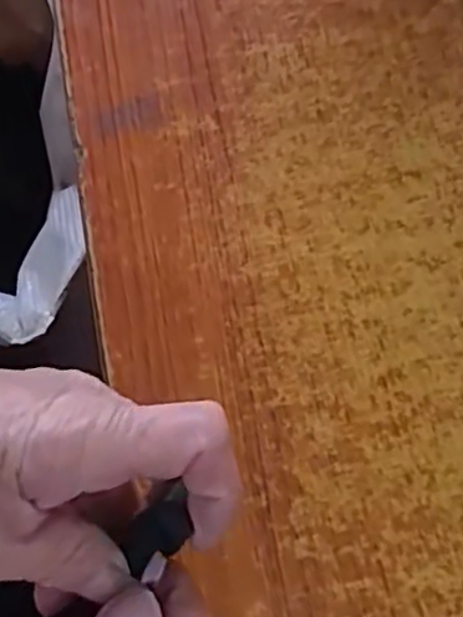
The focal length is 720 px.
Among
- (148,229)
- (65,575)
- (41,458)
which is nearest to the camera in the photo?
(41,458)

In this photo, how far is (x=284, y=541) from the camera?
307 millimetres

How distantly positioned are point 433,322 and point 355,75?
0.123 metres

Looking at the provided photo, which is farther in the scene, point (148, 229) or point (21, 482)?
point (148, 229)

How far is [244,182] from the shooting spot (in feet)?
1.084

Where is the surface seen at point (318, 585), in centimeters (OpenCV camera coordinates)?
(3.3, 10.5, 30.6)

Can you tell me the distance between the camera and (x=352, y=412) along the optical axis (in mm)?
318

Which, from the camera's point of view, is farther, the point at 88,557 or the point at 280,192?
the point at 280,192

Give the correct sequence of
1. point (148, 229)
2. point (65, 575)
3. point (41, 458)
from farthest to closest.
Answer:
1. point (148, 229)
2. point (65, 575)
3. point (41, 458)

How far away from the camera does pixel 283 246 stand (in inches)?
12.87

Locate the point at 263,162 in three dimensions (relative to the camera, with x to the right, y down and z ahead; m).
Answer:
(0.015, -0.069, 0.333)

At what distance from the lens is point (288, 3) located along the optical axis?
34.6 centimetres

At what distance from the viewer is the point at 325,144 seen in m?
0.336

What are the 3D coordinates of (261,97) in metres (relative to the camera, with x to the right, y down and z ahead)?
(0.015, -0.103, 0.338)

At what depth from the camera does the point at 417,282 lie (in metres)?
0.330

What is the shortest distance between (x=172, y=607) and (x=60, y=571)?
0.119 ft

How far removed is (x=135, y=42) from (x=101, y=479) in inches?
8.46

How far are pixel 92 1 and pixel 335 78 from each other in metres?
0.127

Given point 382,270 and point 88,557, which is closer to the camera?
point 88,557

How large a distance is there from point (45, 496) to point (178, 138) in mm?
175

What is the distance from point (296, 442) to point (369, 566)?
0.053 metres

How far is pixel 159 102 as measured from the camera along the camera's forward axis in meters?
0.331

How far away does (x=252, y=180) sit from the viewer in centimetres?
33.0
